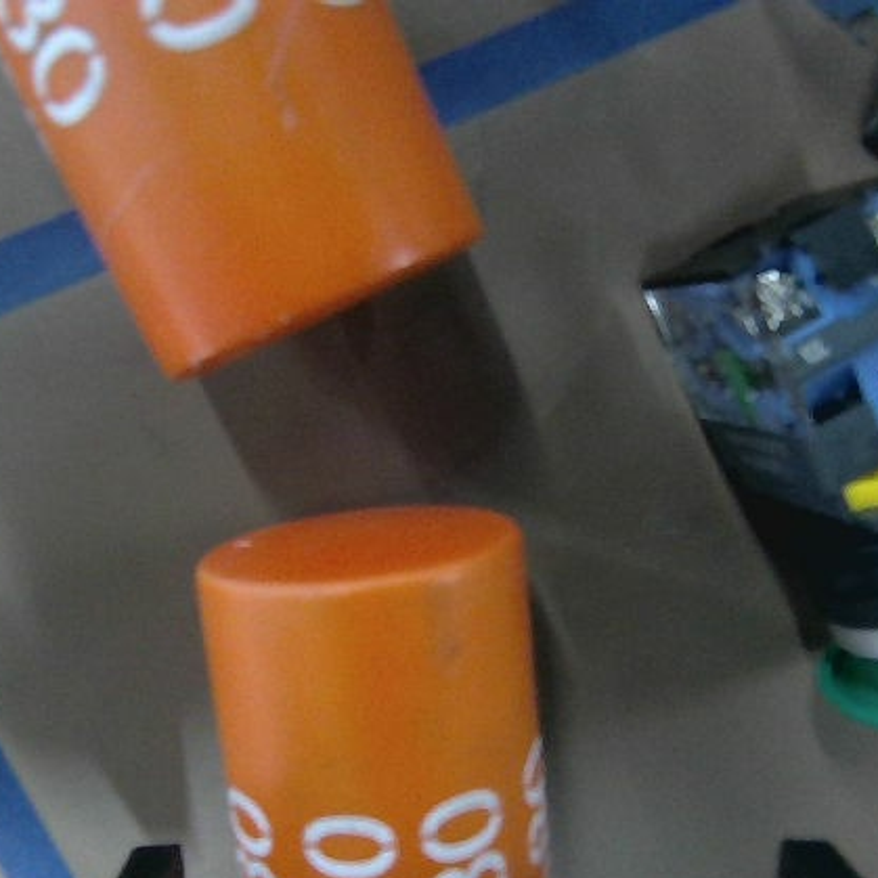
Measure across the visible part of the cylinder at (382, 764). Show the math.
Physical span ≈ 4.3 cm
Edges: (229, 779), (542, 749)
Span in the image = √((542 - 229)² + (779 - 749)²) = 314 px
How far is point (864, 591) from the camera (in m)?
0.143
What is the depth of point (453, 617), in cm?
11.7
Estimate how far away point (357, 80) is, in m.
0.108
